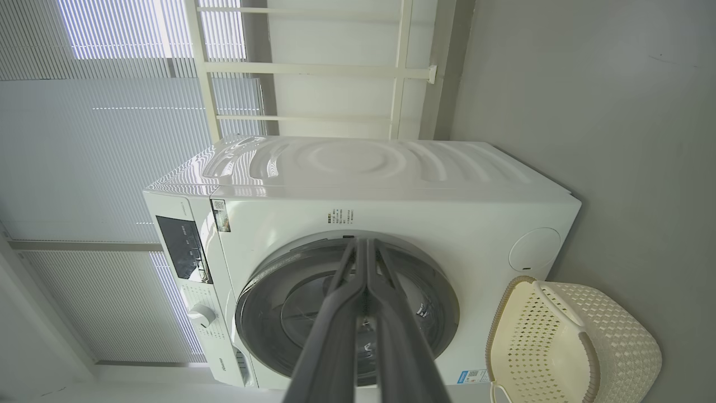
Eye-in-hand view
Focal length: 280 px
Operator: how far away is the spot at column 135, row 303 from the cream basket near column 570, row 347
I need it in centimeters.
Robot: approximately 236.7 cm
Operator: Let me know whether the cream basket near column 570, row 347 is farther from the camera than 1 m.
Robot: no
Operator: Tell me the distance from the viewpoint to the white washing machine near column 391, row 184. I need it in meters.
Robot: approximately 0.507 m
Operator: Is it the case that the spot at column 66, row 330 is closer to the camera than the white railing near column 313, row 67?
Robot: no
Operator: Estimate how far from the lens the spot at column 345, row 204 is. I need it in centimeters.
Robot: approximately 45.6 cm
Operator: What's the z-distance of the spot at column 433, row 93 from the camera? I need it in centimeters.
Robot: approximately 107.2 cm
